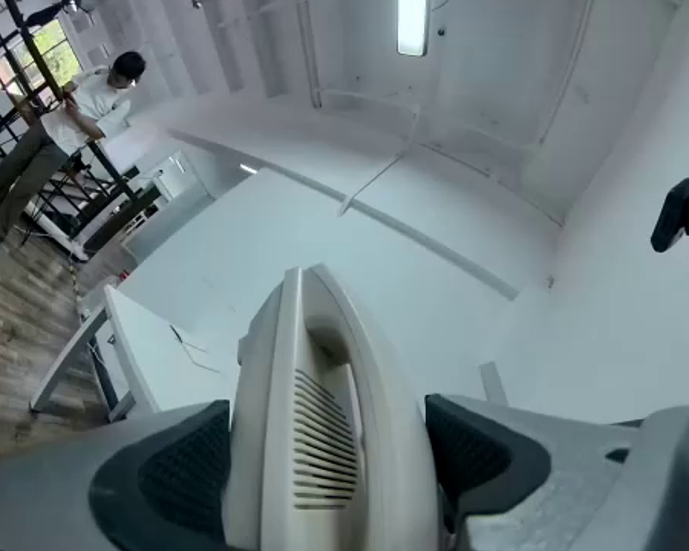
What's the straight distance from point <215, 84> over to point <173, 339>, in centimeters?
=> Looks like 563.0 cm.
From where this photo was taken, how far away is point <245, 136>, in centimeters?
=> Estimated at 248.6 cm.
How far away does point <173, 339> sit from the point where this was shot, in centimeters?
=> Estimated at 91.4 cm.
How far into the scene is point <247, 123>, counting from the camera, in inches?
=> That's 109.0 in.
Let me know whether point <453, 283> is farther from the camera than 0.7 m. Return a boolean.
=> true
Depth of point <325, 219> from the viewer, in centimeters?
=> Approximately 164.7 cm.
